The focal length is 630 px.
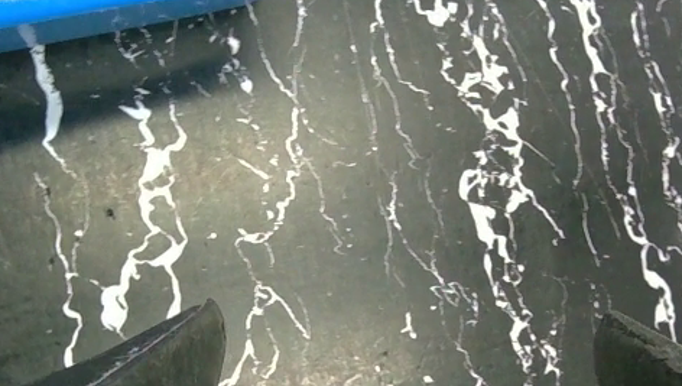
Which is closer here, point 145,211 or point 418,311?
point 145,211

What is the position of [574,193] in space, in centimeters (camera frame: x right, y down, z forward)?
(16.5, 0.0, 42.7)

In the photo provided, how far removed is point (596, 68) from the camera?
0.449m

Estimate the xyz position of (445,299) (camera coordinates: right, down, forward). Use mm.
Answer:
(65, 66, 377)

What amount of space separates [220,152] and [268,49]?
0.063m

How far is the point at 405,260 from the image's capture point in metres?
0.369

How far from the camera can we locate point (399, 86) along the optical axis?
0.381m

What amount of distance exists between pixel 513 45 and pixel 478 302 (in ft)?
0.575

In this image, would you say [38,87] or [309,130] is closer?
[38,87]

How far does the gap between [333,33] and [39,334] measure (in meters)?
0.217

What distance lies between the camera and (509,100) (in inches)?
16.28

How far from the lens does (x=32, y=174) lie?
301 millimetres

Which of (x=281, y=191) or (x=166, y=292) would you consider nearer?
(x=166, y=292)

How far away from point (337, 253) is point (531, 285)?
0.140 m

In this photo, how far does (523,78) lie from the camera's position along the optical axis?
42.0 cm

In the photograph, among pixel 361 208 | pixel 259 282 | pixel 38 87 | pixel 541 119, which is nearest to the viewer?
pixel 38 87

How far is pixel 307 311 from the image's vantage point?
1.121ft

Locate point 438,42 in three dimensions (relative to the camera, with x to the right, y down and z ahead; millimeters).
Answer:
(62, -94, 397)

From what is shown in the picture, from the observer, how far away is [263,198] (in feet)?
1.117

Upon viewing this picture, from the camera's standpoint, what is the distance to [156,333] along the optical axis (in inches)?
4.98

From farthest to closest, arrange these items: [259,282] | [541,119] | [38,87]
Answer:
[541,119] → [259,282] → [38,87]

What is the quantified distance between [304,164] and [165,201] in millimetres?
76

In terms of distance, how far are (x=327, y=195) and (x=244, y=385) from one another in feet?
0.363
